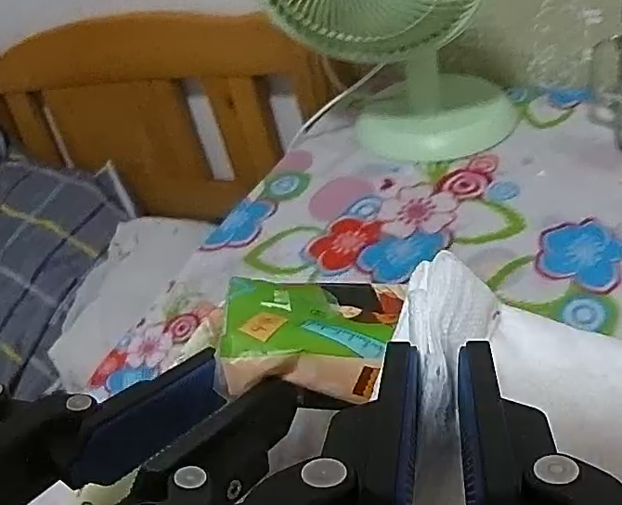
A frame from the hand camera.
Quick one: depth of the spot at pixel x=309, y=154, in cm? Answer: 59.8
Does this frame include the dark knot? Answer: no
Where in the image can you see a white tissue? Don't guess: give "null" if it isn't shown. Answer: x=447, y=314
